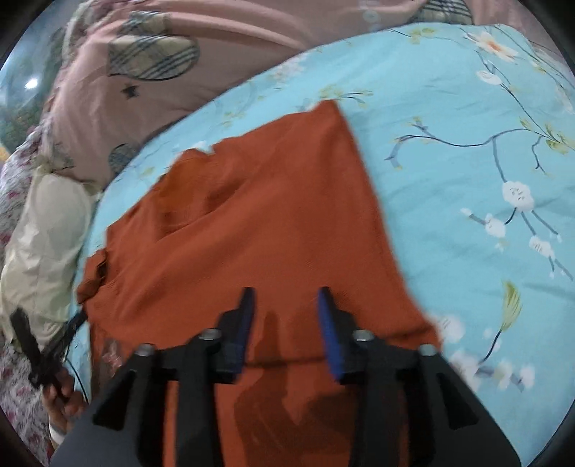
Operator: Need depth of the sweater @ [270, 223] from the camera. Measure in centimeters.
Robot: 17.9
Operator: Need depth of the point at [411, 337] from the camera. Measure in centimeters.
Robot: 9.8
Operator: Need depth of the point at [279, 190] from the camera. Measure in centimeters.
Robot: 19.0
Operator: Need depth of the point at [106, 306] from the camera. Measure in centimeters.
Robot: 26.1
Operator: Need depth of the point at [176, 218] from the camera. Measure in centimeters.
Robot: 26.0
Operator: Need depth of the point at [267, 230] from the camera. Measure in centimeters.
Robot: 17.7
